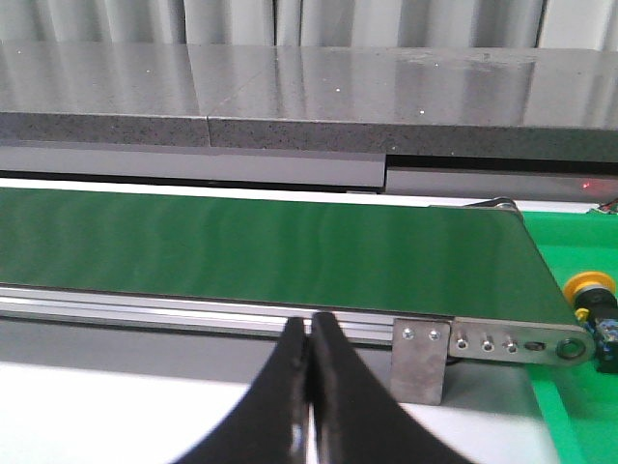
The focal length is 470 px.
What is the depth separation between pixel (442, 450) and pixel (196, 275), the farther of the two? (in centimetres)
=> approximately 27 cm
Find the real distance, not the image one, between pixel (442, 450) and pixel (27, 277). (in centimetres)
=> approximately 34 cm
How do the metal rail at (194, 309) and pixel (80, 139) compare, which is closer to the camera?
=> the metal rail at (194, 309)
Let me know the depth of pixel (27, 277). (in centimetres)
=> approximately 33 cm
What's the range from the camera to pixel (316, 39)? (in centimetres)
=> approximately 114 cm
